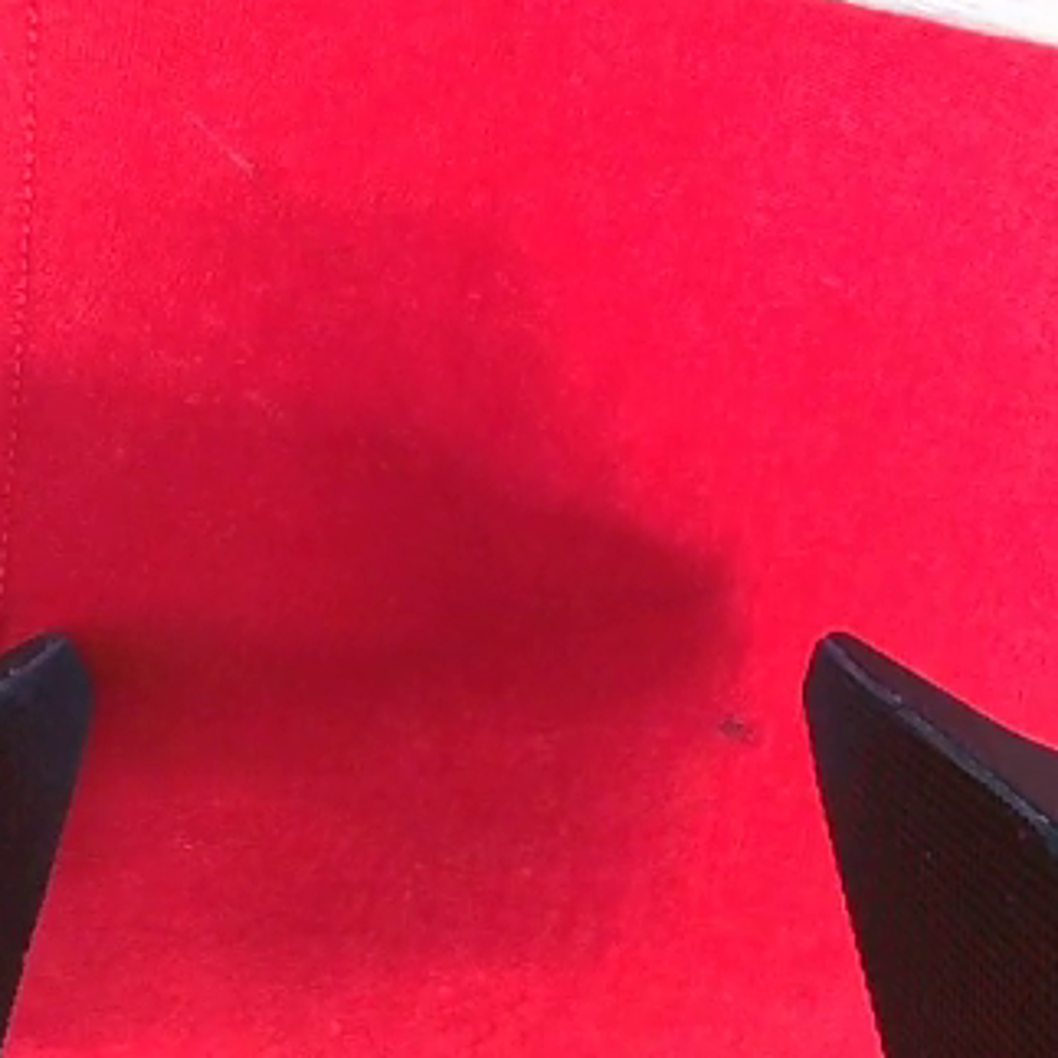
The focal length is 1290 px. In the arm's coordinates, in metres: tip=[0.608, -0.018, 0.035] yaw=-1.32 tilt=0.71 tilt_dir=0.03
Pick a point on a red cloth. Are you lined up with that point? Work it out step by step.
Red cloth: pixel (434, 335)
Spot straight below the gripper: (426, 639)
Error right in the picture ≈ 0.001 m
Error up in the picture ≈ 0.037 m
Picture right, in the arm's axes = (cos(yaw), sin(yaw)) = (cos(-1.32), sin(-1.32)) = (0.248, -0.969)
Picture up, in the arm's axes = (-sin(yaw), cos(yaw)) = (0.969, 0.248)
Move = error right × picture right + error up × picture up = 0.001 × (0.248, -0.969) + 0.037 × (0.969, 0.248) = (0.036, 0.008) m
Target = tip + move = (0.608, -0.018) + (0.036, 0.008) = (0.644, -0.010) m
Length of the move = √(0.036² + 0.008²) = 0.037 m
Lined up (within 0.02 m)? 0.037 ≥ 0.02, so no
